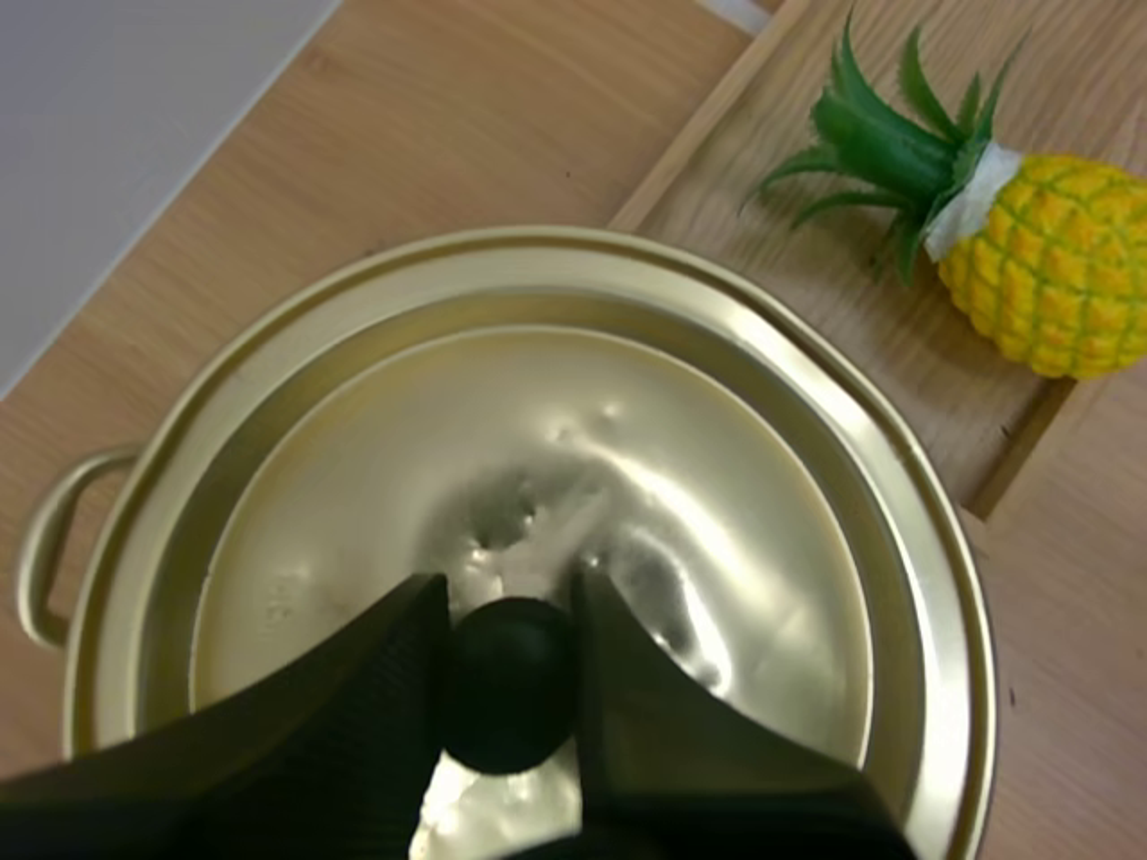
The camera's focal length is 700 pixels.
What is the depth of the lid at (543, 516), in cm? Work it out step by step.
Real span ~ 15.9 cm
Opposite edges: (139, 466), (973, 571)
Span in the image = sqrt((973 - 139)**2 + (571 - 466)**2) = 841 px
Depth = focal length * real span / span in the image = 700 * 15.9 / 841 = 13.2 cm
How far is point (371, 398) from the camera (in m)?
0.144
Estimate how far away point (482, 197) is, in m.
0.261
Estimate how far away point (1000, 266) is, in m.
0.196
